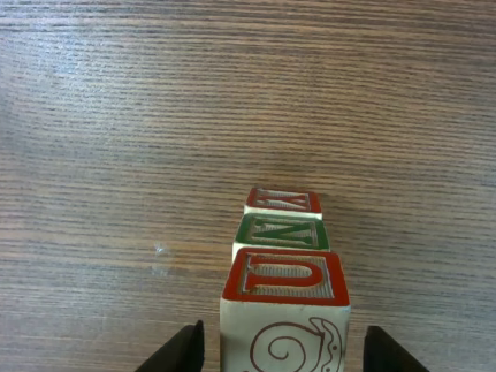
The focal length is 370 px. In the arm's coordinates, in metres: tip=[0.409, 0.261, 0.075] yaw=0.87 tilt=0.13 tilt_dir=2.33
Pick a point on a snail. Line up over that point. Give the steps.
Snail: pixel (284, 340)
Going straight down, the gripper lands at: (282, 343)
Gap right in the picture: about 0.000 m
Gap up in the picture: about 0.006 m
Picture right, in the arm's axes = (cos(yaw), sin(yaw)) = (cos(0.87), sin(0.87)) = (0.645, 0.764)
Picture up, in the arm's axes = (-sin(yaw), cos(yaw)) = (-0.764, 0.645)
Move = gap right * picture right + gap up * picture up = 0.000 * (0.645, 0.764) + 0.006 * (-0.764, 0.645) = (-0.005, 0.004) m
Target = tip + move = (0.409, 0.261) + (-0.005, 0.004) = (0.404, 0.265) m
Distance to move = sqrt((-0.005)^2 + 0.004^2) = 0.006 m
Lined up before the move (within 0.02 m)? 0.006 < 0.02, so yes
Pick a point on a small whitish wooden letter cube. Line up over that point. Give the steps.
Small whitish wooden letter cube: pixel (284, 303)
Going straight down, the gripper lands at: (282, 343)
Gap right in the picture: about 0.001 m
Gap up in the picture: about 0.015 m
Picture right, in the arm's axes = (cos(yaw), sin(yaw)) = (cos(0.87), sin(0.87)) = (0.645, 0.764)
Picture up, in the arm's axes = (-sin(yaw), cos(yaw)) = (-0.764, 0.645)
Move = gap right * picture right + gap up * picture up = 0.001 * (0.645, 0.764) + 0.015 * (-0.764, 0.645) = (-0.011, 0.010) m
Target = tip + move = (0.409, 0.261) + (-0.011, 0.010) = (0.398, 0.271) m
Distance to move = sqrt((-0.011)^2 + 0.010^2) = 0.015 m
Lined up before the move (within 0.02 m)? 0.015 < 0.02, so yes
